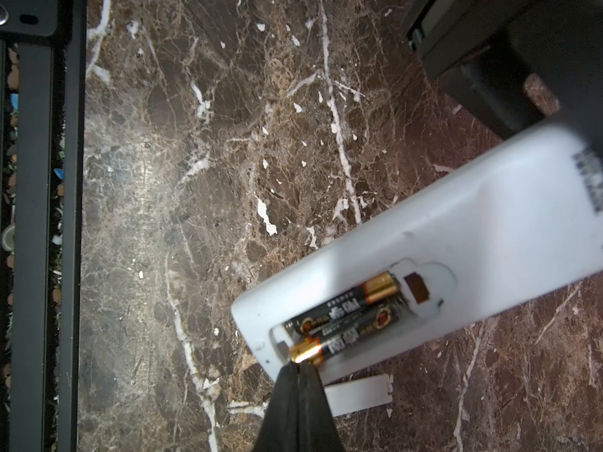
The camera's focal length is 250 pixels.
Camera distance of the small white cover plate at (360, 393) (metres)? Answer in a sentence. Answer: From the viewpoint of this photo, the small white cover plate at (360, 393) is 0.221 m away.
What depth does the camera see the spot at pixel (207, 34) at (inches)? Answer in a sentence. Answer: The distance between the lens and the spot at pixel (207, 34) is 8.3 in.
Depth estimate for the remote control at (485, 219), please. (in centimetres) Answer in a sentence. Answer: The range from the camera to the remote control at (485, 219) is 7.7 cm.
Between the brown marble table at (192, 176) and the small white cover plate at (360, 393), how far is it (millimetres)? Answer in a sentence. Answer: Taking depth into account, the small white cover plate at (360, 393) and the brown marble table at (192, 176) are 225 mm apart.
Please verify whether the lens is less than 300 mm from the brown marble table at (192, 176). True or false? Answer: true
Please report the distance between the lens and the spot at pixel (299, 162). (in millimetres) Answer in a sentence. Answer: Relative to the camera, the spot at pixel (299, 162) sits at a depth of 224 mm.
